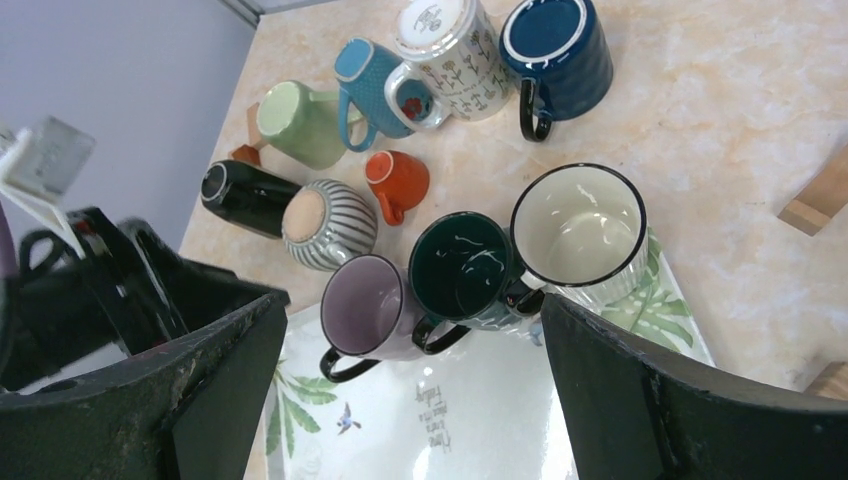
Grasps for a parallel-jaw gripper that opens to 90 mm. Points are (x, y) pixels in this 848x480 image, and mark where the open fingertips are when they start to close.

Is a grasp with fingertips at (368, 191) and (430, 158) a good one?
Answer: Yes

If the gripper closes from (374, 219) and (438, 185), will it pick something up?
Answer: No

